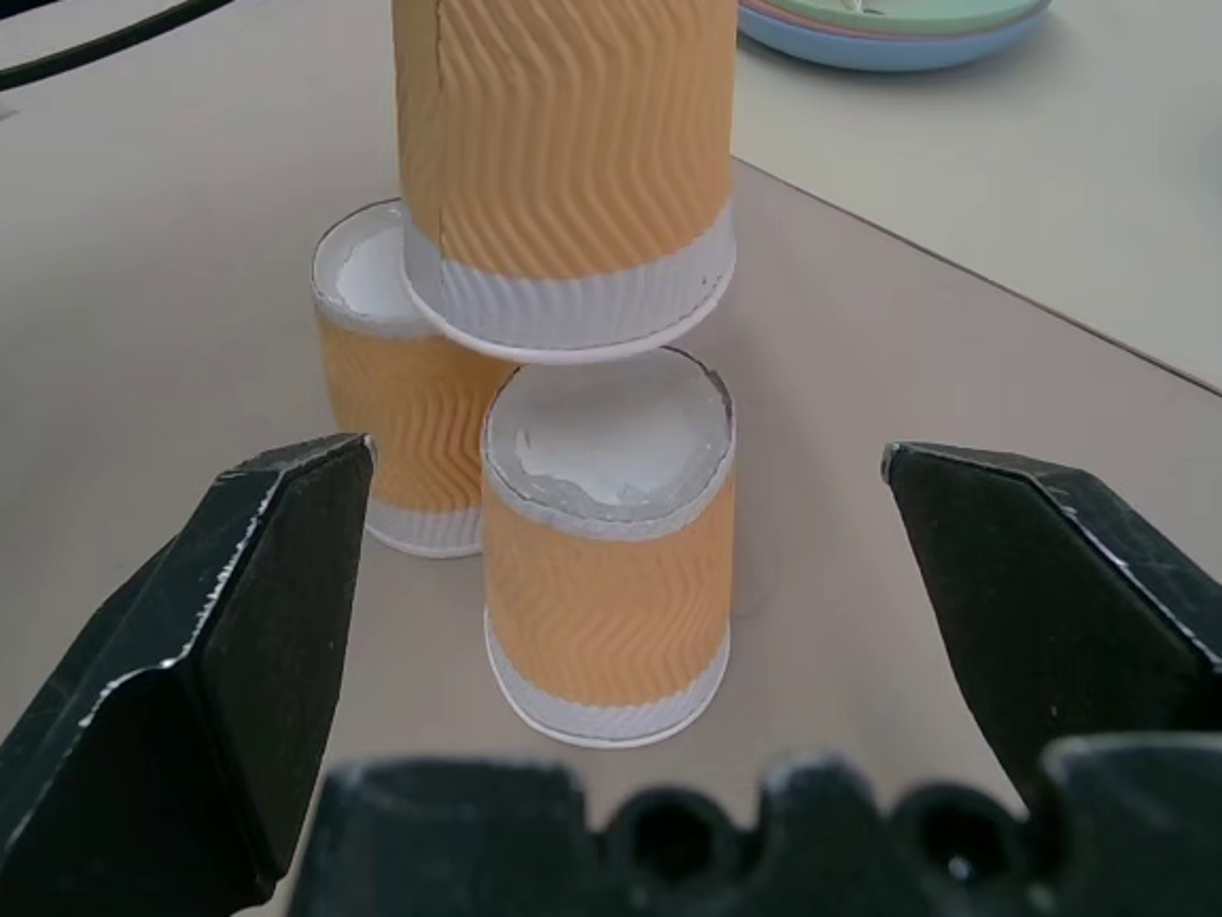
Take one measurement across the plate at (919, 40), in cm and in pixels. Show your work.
True size: about 13.4 cm
Opposite edges: (753, 38), (1016, 42)
Size in pixels = sqrt((1016 - 753)^2 + (42 - 38)^2) = 263 px
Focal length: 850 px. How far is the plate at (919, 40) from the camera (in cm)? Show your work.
Distance from the camera = focal length * true size / size in pixels = 850 * 13.4 / 263 = 43.3 cm
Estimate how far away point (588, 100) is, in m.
0.123
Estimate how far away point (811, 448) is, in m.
0.274
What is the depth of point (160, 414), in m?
0.289
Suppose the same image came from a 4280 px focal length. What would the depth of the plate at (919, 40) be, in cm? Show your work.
Distance from the camera = focal length * true size / size in pixels = 4280 * 13.4 / 263 = 218.1 cm
